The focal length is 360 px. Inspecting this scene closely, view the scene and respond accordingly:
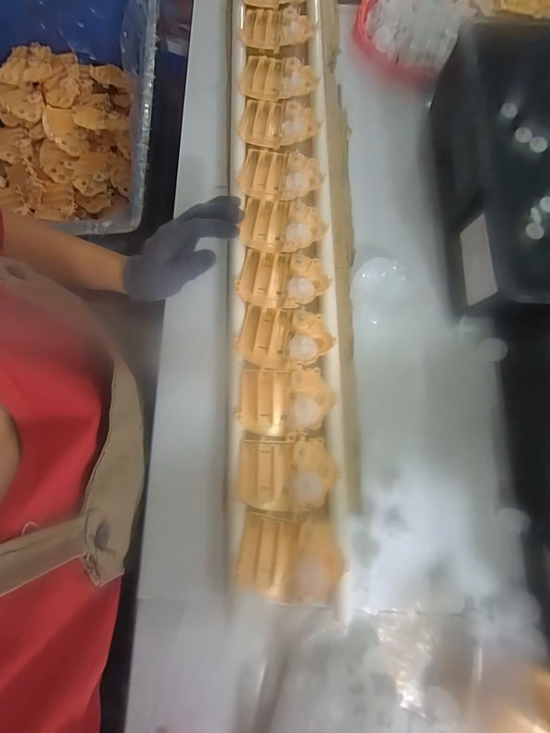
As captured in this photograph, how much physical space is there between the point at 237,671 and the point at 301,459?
20.7 centimetres

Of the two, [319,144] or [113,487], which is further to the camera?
[319,144]

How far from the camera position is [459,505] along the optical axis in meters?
0.430

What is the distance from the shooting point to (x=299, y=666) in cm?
38.8

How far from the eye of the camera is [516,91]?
20.04 inches

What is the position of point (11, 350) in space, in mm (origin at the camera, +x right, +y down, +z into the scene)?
(-166, -11, 208)

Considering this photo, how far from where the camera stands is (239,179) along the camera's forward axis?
16.80 inches

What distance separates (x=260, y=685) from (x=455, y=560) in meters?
0.227

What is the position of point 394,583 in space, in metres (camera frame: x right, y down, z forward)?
(0.114, 0.214, 0.415)

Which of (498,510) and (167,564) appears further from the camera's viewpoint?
(498,510)

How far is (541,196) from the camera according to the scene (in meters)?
0.499

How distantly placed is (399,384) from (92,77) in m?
0.887

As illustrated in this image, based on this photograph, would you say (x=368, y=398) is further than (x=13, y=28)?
No

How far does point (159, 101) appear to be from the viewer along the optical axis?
82.5 cm

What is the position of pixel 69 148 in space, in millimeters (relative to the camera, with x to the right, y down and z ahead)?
(-414, -440, 635)

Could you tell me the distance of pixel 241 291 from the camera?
16.03 inches

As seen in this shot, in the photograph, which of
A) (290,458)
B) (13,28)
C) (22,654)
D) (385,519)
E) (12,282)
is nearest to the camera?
(22,654)

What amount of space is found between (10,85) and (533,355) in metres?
0.981

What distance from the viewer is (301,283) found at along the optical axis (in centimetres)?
40.9

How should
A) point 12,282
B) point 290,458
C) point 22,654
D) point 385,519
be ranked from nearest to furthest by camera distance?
point 22,654 → point 12,282 → point 290,458 → point 385,519

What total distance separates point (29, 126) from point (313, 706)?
3.284 ft

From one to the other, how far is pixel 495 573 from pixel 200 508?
0.307 metres

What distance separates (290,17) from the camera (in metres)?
0.466
